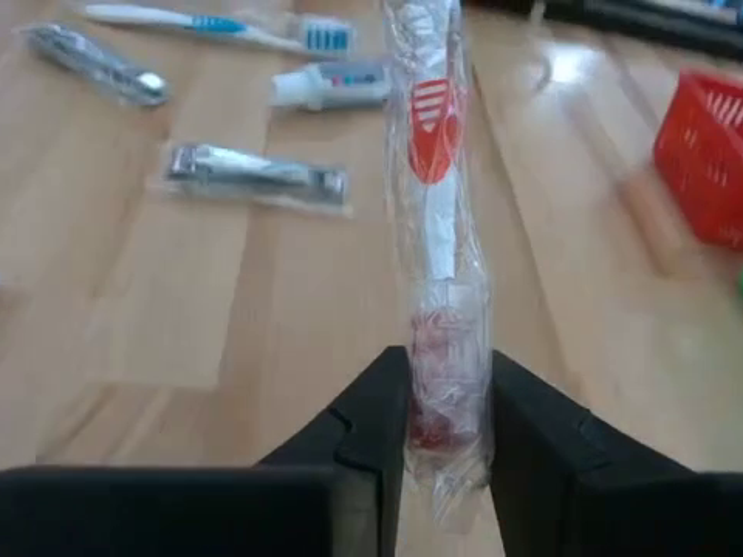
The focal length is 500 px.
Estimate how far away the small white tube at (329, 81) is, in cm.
27.8
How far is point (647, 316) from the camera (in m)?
0.244
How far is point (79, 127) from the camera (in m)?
0.238
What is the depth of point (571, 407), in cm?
7.6
